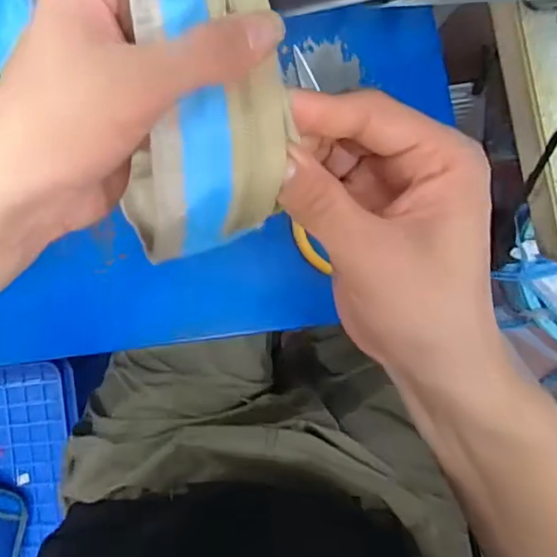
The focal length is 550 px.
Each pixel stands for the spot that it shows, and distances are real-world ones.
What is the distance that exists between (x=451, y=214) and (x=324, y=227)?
4.9cm

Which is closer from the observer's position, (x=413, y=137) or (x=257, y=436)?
(x=413, y=137)

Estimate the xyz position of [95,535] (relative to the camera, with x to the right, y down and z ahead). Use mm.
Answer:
(-152, 208, 471)

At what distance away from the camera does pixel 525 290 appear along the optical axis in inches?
35.87

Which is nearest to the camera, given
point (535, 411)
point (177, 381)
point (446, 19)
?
point (535, 411)

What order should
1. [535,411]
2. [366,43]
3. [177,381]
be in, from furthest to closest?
[177,381]
[366,43]
[535,411]

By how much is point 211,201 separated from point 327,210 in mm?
46

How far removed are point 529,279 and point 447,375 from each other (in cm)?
73.8

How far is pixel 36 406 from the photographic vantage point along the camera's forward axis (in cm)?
82.7

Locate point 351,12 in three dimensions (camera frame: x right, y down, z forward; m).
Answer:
(0.064, -0.230, 0.459)

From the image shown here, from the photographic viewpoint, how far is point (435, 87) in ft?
1.524

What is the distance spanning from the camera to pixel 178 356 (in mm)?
514

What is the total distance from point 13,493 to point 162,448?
0.501 metres

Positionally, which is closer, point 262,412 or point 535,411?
point 535,411

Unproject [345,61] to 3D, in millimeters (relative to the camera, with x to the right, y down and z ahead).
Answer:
(58, -187, 462)

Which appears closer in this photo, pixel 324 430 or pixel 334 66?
pixel 334 66

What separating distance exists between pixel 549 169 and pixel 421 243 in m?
0.225

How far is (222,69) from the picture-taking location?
0.620ft

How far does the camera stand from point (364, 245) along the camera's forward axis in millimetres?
222

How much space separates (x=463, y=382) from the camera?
0.241 metres

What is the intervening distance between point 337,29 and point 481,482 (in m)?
0.355

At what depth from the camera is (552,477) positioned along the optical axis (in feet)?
0.877

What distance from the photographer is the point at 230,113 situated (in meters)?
0.203
